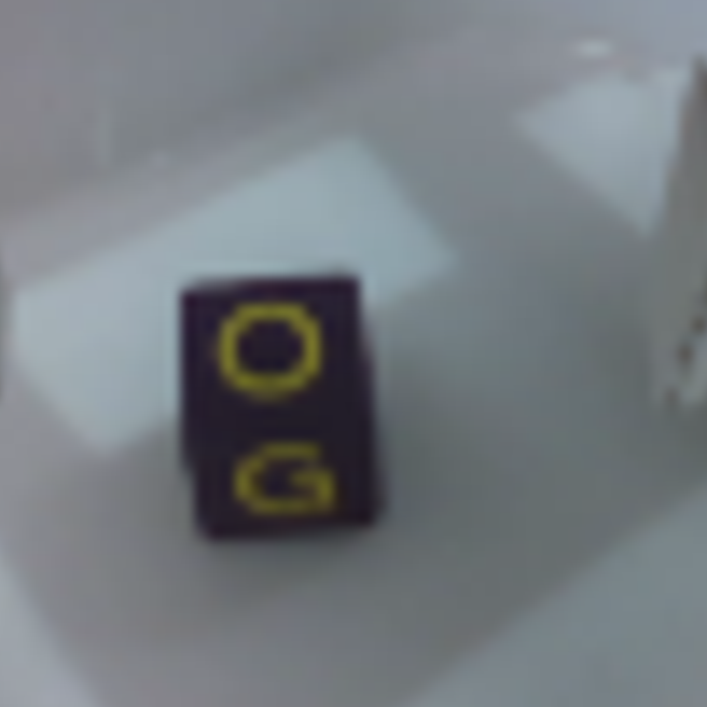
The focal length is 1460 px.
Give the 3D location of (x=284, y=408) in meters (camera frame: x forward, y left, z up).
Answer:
(0.257, 0.012, -0.010)

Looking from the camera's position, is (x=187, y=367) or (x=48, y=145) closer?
(x=187, y=367)

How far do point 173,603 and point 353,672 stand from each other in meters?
0.036

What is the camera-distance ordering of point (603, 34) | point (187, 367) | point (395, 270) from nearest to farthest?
point (187, 367), point (395, 270), point (603, 34)

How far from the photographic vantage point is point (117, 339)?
312mm

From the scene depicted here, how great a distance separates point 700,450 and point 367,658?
79 millimetres

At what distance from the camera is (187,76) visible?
1.142 feet

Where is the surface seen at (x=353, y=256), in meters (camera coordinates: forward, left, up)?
(0.326, 0.000, 0.022)

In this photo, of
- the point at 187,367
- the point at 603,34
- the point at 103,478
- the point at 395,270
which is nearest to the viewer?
the point at 187,367

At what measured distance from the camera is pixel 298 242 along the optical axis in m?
0.329

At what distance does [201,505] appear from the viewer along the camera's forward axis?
26.5 centimetres

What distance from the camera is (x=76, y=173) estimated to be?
0.343m

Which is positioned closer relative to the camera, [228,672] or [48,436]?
[228,672]

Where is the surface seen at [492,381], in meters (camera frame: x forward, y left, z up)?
(0.303, -0.029, -0.006)

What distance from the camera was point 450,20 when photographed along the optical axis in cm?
36.4

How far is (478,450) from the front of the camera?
0.956 ft

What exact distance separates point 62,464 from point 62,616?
35 millimetres

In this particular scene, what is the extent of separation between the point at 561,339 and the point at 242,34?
109 millimetres

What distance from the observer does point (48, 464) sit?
0.292 meters

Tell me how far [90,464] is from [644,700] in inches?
4.56

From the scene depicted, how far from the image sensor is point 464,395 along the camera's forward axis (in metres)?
0.301

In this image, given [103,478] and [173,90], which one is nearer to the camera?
[103,478]

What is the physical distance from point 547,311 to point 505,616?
7.5cm
